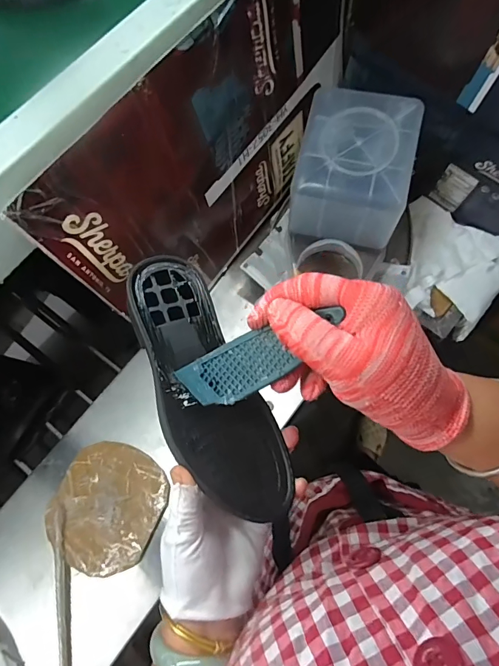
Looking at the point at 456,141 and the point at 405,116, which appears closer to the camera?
the point at 405,116

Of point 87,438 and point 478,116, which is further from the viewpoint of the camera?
point 87,438

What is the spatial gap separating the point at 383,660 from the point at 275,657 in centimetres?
5.8

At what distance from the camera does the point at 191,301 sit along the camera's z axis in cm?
30.8

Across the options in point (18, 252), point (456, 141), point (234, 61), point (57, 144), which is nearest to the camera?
point (57, 144)

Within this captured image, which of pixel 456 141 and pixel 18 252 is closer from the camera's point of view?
pixel 18 252

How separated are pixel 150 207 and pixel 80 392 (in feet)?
1.120

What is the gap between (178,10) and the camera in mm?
363

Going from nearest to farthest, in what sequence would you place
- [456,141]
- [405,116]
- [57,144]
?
[57,144], [405,116], [456,141]

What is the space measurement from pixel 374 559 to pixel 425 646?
65mm

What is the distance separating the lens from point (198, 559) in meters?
0.270

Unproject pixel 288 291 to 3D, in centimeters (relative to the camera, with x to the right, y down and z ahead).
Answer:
(2.2, -2.3, 23.3)

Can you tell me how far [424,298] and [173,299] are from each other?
41.7 cm

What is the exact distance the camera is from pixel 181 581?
0.269 m

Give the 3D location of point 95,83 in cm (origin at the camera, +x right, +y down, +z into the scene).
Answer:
(-12.8, -20.7, 34.0)

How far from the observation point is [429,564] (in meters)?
0.237

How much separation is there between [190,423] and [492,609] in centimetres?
19.5

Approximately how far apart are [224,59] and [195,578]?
1.480 ft

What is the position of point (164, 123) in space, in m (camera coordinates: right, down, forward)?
(-0.081, -0.199, 0.389)

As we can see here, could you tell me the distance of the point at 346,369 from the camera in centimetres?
21.3

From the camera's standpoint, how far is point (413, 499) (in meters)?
0.433

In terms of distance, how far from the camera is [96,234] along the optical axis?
0.402m

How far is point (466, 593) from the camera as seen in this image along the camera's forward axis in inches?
8.46
